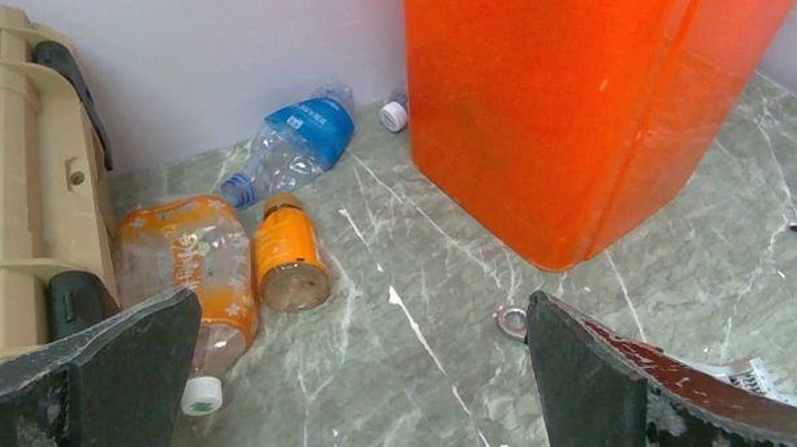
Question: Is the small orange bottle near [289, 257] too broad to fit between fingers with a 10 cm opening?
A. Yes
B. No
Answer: B

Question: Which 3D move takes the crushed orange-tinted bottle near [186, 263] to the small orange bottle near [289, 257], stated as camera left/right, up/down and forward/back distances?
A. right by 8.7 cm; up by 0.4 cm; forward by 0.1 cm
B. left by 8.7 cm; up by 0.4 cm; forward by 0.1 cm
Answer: A

